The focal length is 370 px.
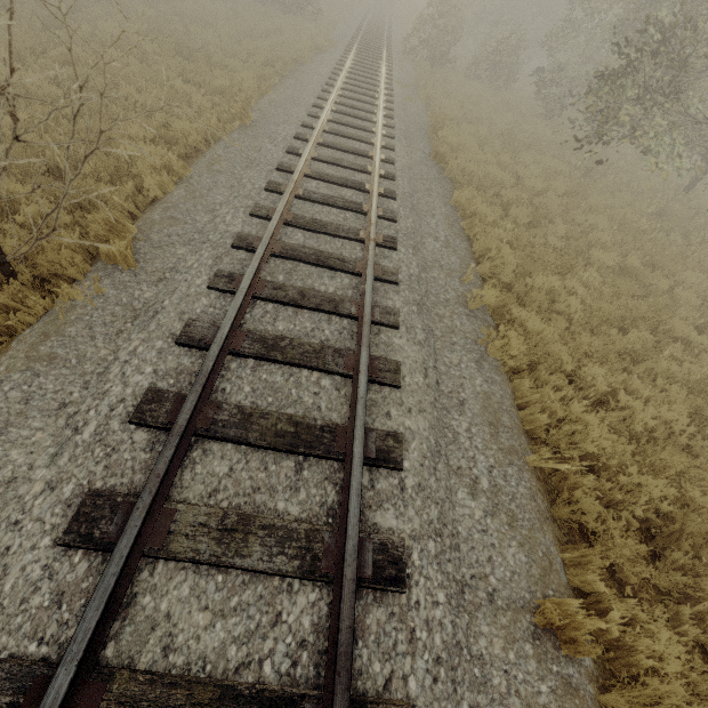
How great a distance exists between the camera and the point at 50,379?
11.4 feet

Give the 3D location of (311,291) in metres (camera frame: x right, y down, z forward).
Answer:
(-0.58, -0.83, 4.90)

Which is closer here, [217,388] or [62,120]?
[217,388]

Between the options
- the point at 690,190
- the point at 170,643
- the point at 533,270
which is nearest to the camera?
the point at 170,643

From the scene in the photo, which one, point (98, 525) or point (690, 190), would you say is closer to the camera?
point (98, 525)

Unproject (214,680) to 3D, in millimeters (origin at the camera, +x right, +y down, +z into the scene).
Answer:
(-850, 1980, 2204)

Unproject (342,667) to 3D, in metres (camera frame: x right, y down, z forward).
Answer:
(-0.07, 1.93, 2.24)

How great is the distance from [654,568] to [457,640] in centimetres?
290

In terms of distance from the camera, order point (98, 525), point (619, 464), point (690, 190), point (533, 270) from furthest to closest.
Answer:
point (690, 190), point (533, 270), point (619, 464), point (98, 525)

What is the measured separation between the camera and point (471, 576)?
10.3 feet

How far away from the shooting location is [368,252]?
5.55 metres

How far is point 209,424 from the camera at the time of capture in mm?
3296

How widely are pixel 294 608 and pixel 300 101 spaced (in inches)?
506

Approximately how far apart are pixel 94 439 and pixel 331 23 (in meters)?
29.8

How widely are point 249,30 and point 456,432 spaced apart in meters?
23.1

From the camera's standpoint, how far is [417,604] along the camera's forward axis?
9.07ft

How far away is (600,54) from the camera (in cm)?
2028

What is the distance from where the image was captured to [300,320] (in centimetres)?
457

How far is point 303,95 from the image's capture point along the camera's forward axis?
11723 mm

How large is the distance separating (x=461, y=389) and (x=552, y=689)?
9.06 ft

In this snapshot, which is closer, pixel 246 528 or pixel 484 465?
pixel 246 528

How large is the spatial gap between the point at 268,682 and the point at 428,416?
263 centimetres

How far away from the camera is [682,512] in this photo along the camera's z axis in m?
4.19
